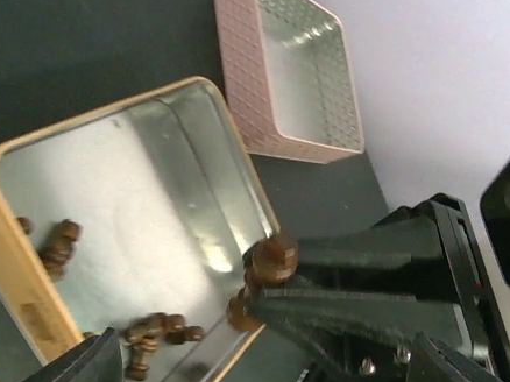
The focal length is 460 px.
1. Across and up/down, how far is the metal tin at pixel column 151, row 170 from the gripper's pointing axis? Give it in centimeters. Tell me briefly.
Shift 8.9 centimetres to the left and 5.6 centimetres down.
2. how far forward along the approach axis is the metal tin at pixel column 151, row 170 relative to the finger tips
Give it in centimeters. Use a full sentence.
The metal tin at pixel column 151, row 170 lies ahead of the gripper tips, along the gripper axis, by 25.1 centimetres.
